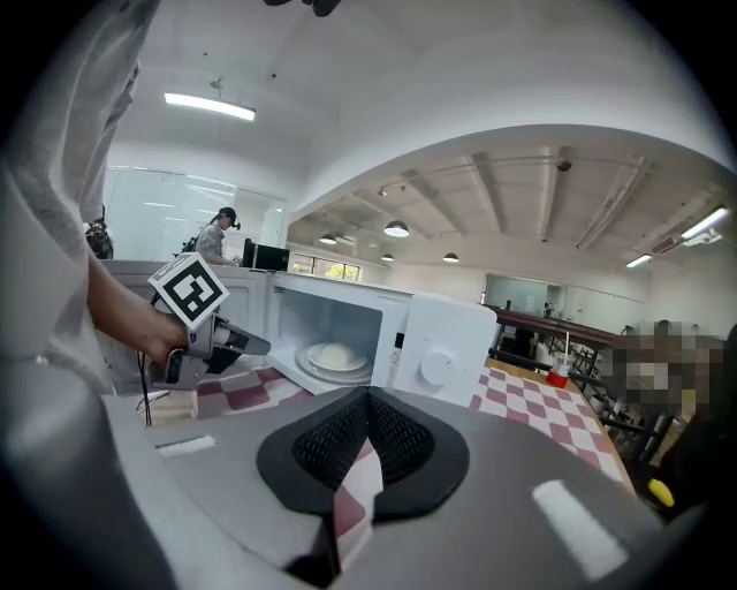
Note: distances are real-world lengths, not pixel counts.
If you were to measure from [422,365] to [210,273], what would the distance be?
0.914 ft

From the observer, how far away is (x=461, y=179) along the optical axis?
9.254ft

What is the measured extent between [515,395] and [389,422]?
0.626 m

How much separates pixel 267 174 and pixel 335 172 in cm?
157.9

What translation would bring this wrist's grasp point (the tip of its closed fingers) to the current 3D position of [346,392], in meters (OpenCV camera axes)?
(-0.006, 0.004, -0.011)

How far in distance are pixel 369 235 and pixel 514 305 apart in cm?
468.5

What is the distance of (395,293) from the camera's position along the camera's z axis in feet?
0.814

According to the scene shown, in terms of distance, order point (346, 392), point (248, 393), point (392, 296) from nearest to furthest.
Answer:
point (346, 392)
point (392, 296)
point (248, 393)

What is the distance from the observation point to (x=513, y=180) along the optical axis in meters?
2.301

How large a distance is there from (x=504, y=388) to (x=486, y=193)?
399.4cm

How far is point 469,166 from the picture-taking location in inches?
94.39

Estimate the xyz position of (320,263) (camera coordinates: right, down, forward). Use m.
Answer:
(-1.381, -0.983, 4.949)

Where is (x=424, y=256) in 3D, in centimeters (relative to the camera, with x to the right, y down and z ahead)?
(176.8, -126.8, 523.4)

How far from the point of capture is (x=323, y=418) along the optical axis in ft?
0.226

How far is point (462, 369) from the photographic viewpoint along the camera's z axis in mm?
173

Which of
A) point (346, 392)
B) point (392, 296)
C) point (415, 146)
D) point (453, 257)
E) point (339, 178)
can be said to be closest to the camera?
point (346, 392)

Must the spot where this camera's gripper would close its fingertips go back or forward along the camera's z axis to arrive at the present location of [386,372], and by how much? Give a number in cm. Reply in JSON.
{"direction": "forward", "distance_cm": 15.4}

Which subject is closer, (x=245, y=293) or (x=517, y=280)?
(x=245, y=293)

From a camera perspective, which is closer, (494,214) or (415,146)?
(415,146)

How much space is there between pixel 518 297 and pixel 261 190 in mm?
6325

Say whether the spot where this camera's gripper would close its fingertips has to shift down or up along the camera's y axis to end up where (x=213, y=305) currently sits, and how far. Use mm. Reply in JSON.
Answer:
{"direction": "up", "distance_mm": 42}

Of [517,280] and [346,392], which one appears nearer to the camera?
[346,392]

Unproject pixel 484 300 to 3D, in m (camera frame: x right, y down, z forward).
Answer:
(3.233, 0.092, 4.320)

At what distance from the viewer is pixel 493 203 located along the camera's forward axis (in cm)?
318.0

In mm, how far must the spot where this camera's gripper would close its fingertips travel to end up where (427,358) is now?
118

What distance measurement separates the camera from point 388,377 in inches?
10.17

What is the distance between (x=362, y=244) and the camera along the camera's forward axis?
5378 mm
